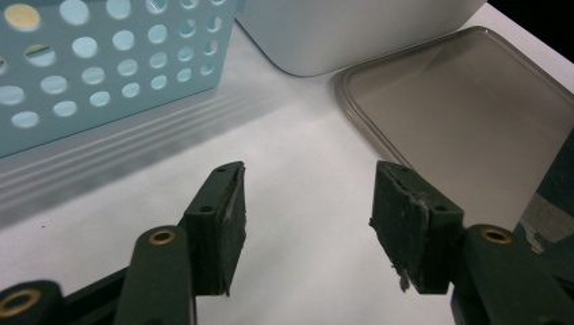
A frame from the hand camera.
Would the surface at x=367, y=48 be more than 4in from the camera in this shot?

Yes

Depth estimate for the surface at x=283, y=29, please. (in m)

0.20m

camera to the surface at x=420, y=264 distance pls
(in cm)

7cm

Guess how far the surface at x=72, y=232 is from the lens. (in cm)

13cm

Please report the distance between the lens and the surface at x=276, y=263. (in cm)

15cm

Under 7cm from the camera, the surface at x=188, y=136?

No

